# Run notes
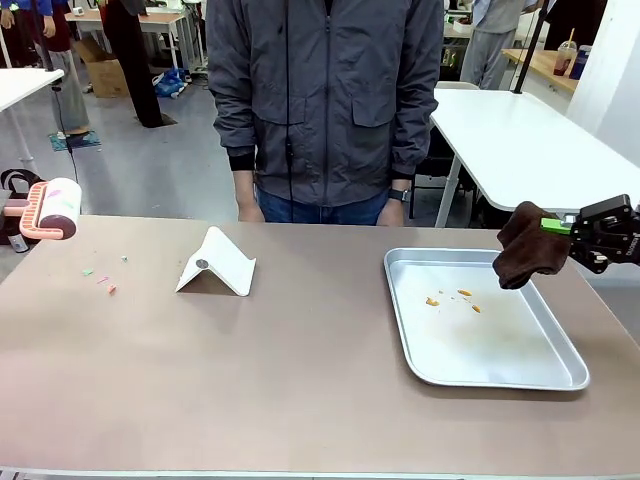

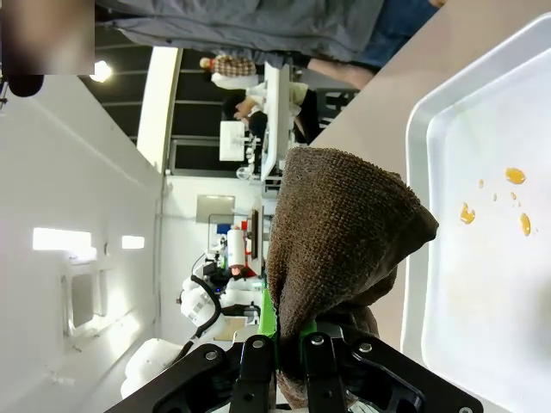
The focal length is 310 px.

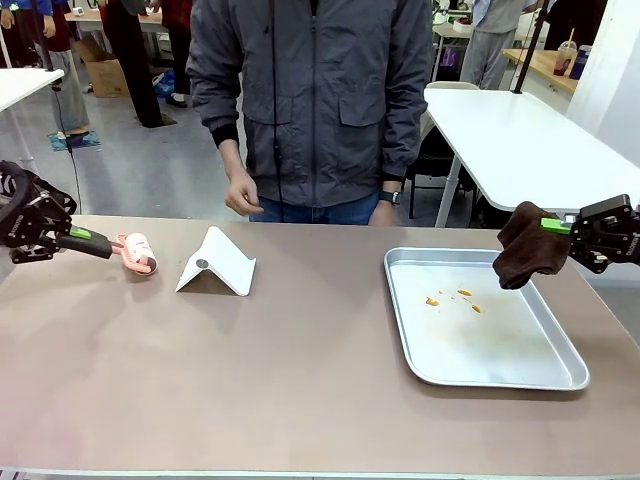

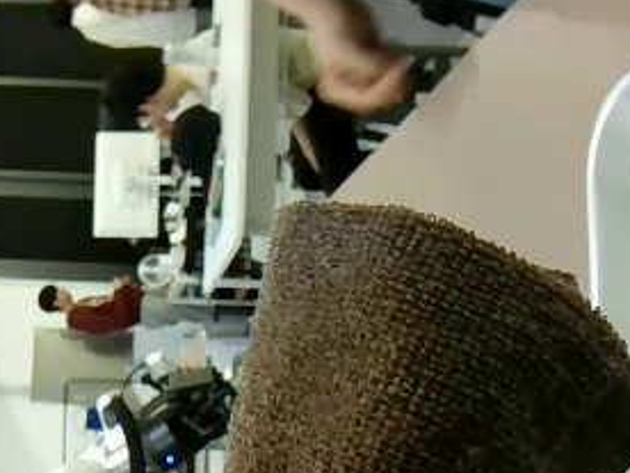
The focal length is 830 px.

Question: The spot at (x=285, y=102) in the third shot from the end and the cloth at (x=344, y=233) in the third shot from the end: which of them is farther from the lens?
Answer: the spot at (x=285, y=102) in the third shot from the end

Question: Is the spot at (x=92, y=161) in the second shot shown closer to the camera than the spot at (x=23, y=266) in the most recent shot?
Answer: yes

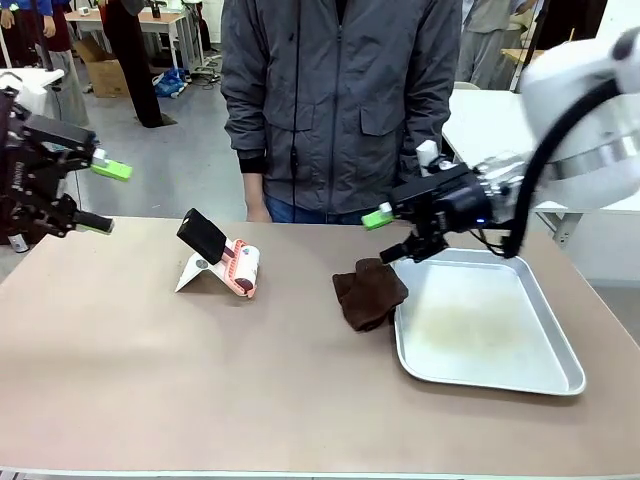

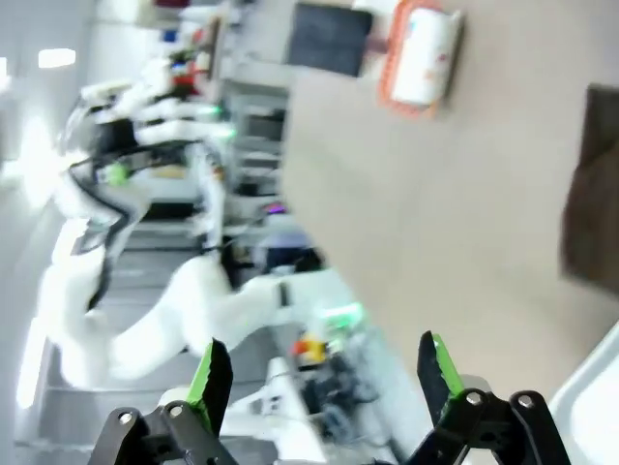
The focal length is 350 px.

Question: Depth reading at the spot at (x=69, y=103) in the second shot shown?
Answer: about 2.20 meters

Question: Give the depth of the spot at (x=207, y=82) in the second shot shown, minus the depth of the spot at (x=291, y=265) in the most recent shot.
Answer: 3.46 meters

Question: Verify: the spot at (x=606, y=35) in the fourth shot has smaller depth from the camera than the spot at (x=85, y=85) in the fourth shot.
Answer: yes

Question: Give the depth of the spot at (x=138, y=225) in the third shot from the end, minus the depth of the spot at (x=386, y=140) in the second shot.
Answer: 5.00 meters

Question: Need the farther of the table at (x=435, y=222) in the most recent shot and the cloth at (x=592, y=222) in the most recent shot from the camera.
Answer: the table

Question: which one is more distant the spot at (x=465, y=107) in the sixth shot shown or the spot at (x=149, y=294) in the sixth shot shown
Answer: the spot at (x=149, y=294) in the sixth shot shown

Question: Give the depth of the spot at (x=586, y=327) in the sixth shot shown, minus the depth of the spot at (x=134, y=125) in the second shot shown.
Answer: -4.98 meters

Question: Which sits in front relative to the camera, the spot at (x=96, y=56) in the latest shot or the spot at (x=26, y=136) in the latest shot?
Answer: the spot at (x=26, y=136) in the latest shot

